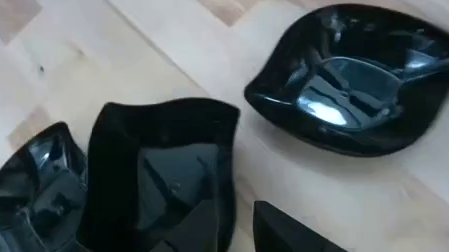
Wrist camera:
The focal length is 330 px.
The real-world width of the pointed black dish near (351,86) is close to 9 centimetres.
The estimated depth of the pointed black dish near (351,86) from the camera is 17 centimetres.
